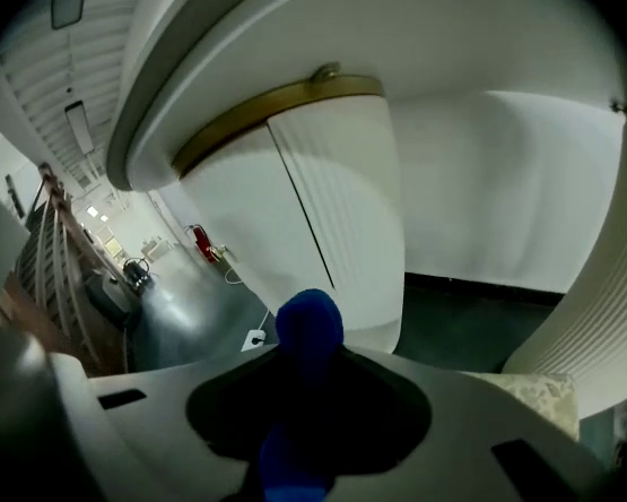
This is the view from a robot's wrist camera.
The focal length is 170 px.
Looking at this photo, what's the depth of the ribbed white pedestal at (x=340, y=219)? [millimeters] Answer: 194 millimeters
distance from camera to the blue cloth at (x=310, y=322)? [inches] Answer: 3.7 inches
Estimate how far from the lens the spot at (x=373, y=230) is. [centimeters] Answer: 22.3 centimeters
